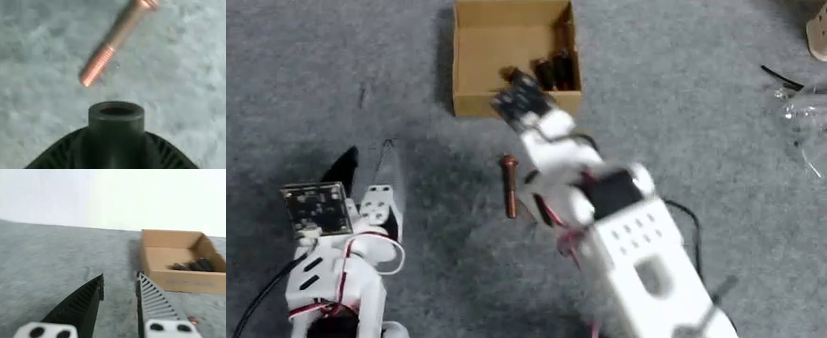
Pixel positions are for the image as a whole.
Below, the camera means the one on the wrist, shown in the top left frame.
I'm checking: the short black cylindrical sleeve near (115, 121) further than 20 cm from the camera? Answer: No
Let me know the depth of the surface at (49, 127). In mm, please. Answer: 221
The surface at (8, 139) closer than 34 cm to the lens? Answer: Yes
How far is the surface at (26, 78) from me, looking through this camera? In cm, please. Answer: 22.1
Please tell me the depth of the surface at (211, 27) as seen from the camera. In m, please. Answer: 0.227
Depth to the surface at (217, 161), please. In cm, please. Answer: 22.5
